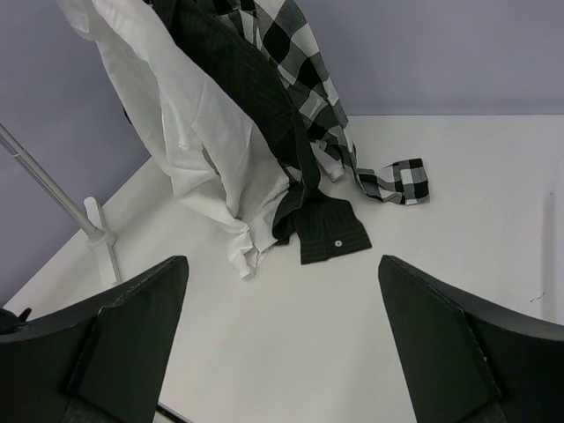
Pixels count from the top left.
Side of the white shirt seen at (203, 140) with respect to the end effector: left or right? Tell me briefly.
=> Hmm, left.
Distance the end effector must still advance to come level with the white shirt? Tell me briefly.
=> Estimated 0.311 m.
